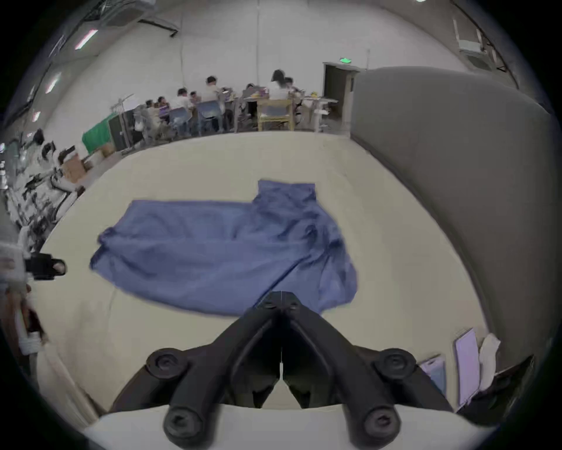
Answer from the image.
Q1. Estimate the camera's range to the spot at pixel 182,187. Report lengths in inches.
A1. about 19.2 inches

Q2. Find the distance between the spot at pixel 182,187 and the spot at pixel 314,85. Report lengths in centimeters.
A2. about 590.1 centimeters

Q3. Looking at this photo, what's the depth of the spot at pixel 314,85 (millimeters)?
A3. about 4117 millimeters

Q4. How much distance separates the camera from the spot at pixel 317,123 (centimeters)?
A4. about 256.0 centimeters

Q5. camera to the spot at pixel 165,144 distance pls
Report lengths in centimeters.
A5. about 102.8 centimeters

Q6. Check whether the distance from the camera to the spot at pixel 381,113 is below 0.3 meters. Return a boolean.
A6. false

